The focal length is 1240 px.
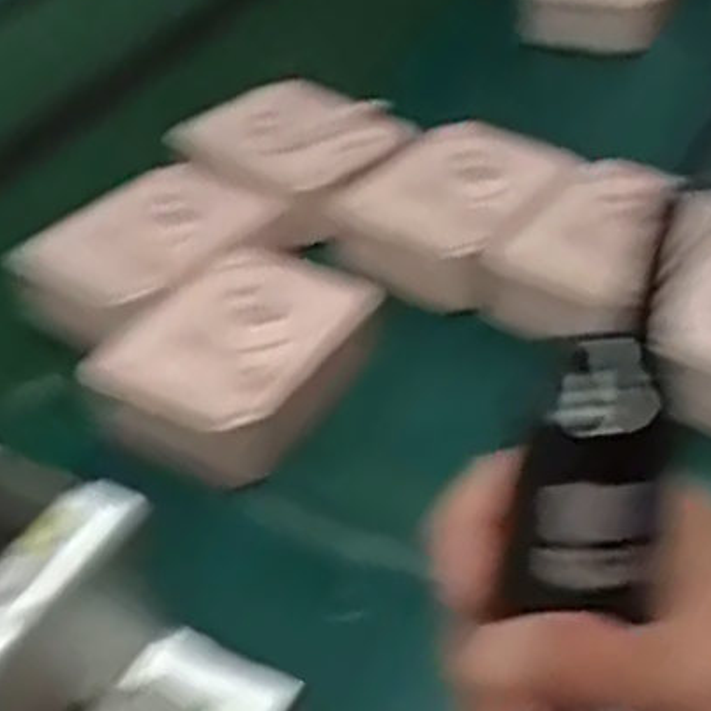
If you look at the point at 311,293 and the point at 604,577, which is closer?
the point at 604,577

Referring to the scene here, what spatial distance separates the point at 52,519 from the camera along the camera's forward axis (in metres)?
0.406

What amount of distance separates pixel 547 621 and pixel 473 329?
0.401m

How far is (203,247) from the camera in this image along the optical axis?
2.305 ft

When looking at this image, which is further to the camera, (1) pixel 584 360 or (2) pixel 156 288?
(2) pixel 156 288

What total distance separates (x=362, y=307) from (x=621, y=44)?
1.365 ft

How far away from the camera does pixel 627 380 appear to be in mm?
271

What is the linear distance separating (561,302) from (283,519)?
0.199 m

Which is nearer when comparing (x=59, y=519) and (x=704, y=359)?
(x=59, y=519)

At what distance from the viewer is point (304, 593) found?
564 mm

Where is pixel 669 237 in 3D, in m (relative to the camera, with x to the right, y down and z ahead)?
(0.173, -0.065, 0.680)

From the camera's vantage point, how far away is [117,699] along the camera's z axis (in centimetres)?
41.2

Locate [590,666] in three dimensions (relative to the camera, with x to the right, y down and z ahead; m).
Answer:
(0.055, 0.073, 0.291)

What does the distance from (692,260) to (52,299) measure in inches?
13.78

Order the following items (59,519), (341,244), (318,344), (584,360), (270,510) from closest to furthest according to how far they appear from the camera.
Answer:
(584,360) < (59,519) < (270,510) < (318,344) < (341,244)

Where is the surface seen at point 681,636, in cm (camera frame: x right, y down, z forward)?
(8.1, 6.9, 30.6)

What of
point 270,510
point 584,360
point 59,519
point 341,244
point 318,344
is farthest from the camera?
point 341,244

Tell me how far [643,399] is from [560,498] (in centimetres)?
3.2

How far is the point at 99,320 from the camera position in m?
0.692

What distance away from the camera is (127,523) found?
406mm

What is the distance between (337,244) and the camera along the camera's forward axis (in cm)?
74.6

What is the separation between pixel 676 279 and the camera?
2.118 feet

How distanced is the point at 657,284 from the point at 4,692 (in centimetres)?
39.1
